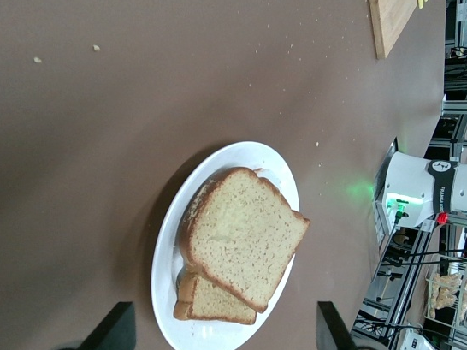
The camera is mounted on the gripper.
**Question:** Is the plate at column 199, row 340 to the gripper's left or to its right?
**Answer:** Left

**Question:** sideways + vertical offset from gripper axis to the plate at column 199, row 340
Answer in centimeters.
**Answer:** 3.8 centimeters left, then 11.0 centimeters down

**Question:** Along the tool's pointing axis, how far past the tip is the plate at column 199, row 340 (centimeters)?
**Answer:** 16.2 centimeters

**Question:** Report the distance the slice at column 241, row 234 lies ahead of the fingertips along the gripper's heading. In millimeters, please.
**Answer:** 151 millimeters

